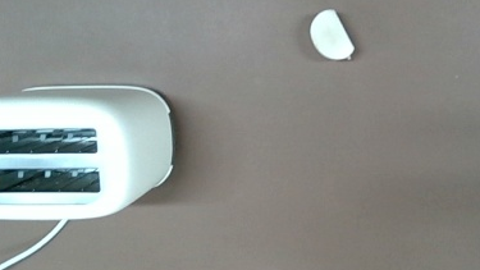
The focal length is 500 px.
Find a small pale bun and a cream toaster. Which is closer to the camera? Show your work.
Small pale bun: pixel (330, 35), depth ≈ 60.5 cm
Cream toaster: pixel (49, 155), depth ≈ 53.2 cm
Compare the depths: 53.2 < 60.5
Answer: cream toaster
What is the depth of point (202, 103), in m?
0.65
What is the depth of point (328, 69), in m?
0.64
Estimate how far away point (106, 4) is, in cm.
64.0
